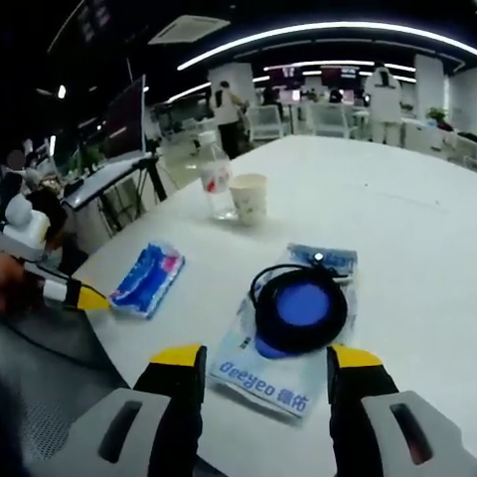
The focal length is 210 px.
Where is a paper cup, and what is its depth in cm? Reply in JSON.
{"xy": [247, 188], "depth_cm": 33.5}
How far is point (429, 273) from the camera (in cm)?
24.2
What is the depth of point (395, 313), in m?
0.212
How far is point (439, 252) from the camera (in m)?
0.267
